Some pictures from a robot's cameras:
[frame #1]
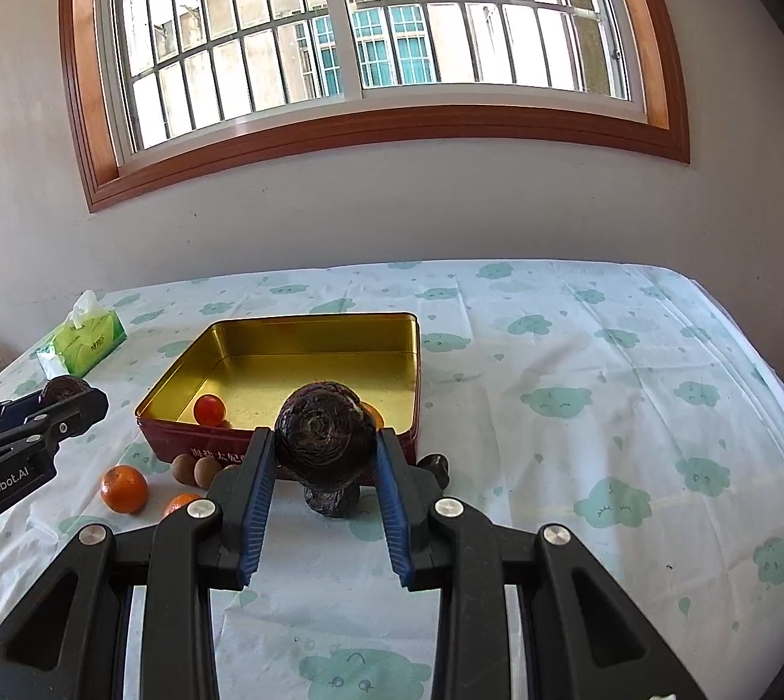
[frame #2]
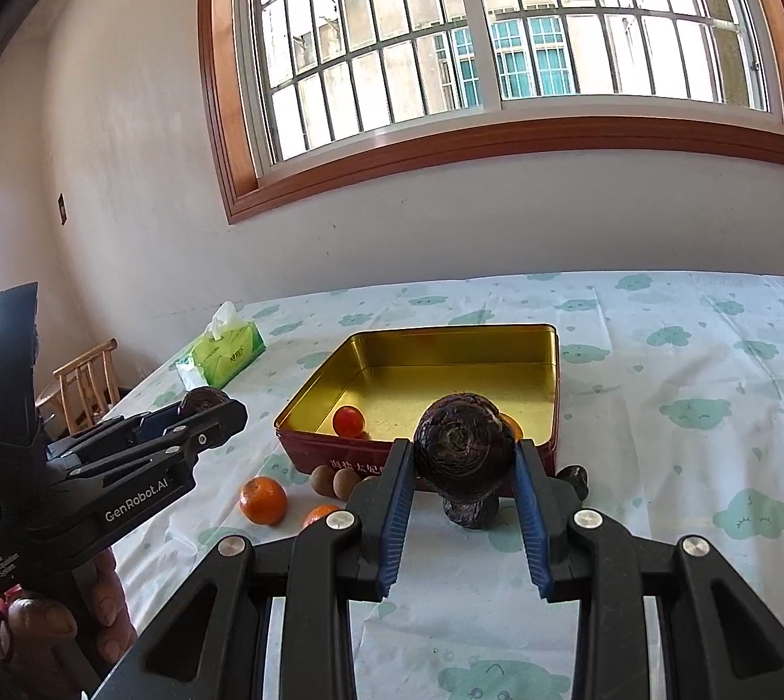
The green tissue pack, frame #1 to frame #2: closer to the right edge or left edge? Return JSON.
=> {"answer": "right edge"}
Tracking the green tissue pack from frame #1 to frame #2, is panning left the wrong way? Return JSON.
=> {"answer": "yes"}
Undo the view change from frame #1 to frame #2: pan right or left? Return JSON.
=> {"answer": "right"}
